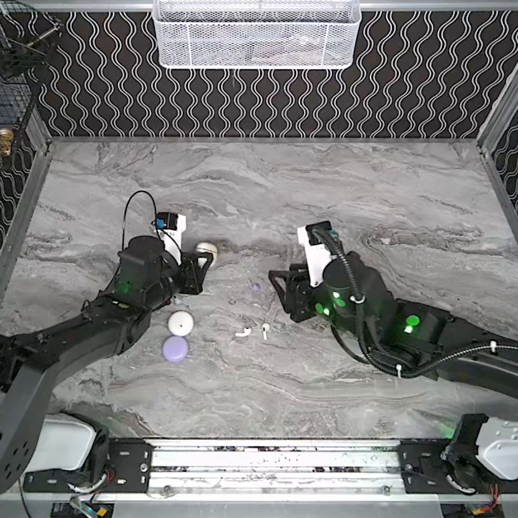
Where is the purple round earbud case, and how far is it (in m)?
(176, 347), 0.874 m
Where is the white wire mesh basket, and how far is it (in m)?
(294, 34), 0.967 m
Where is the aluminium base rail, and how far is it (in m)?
(176, 469), 0.773 m
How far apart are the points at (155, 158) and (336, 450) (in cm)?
76.8
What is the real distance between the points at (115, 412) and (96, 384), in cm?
6.3
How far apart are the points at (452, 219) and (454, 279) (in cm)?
16.7
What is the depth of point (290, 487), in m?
0.752
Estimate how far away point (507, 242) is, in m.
1.035
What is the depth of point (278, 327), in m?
0.913
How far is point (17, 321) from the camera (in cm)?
92.5
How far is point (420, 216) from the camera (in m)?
1.081
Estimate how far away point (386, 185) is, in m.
1.139
